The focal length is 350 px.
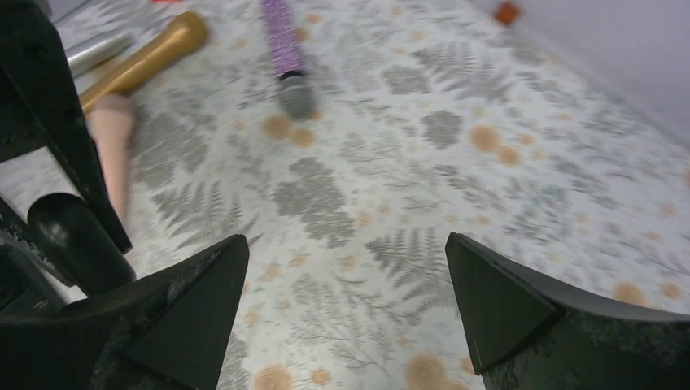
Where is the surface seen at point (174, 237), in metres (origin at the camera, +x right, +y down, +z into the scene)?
(-0.220, 0.049, 0.443)

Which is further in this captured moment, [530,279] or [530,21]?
[530,21]

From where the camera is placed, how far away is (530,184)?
46.6 centimetres

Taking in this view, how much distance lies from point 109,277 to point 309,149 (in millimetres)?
327

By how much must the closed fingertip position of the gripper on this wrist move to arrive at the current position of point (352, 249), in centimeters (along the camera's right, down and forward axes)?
(0.6, 4.4, 29.0)

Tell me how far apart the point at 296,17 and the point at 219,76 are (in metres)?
0.155

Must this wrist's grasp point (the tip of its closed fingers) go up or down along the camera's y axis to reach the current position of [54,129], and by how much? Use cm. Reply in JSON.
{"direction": "up", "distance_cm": 5.0}

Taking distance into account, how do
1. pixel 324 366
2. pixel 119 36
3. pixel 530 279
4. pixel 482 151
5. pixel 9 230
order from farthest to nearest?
1. pixel 119 36
2. pixel 482 151
3. pixel 324 366
4. pixel 9 230
5. pixel 530 279

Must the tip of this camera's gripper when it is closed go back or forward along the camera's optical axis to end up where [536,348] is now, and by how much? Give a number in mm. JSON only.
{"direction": "back", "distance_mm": 71}

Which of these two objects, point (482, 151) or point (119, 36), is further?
point (119, 36)

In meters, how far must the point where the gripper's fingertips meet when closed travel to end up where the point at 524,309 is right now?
0.079

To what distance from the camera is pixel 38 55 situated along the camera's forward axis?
0.140 m

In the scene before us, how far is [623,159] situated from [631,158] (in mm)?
11

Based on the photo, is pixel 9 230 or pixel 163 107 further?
pixel 163 107

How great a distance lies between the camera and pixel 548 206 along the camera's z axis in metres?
0.456

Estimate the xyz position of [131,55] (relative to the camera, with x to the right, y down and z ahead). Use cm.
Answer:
(-30.6, -20.2, 49.1)

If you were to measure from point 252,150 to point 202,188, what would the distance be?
83 mm

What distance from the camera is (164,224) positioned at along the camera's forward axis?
0.448m

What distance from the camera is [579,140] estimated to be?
1.595 feet

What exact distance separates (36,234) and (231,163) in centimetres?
32.0

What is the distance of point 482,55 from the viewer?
529 millimetres

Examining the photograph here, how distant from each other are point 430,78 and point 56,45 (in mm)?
459

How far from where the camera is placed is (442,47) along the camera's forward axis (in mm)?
533

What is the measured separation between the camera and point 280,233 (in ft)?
1.460

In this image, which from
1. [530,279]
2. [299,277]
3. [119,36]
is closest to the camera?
[530,279]

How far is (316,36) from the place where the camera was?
0.539 metres

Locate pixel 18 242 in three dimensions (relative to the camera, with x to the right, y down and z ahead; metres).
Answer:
(-0.153, 0.020, 0.161)
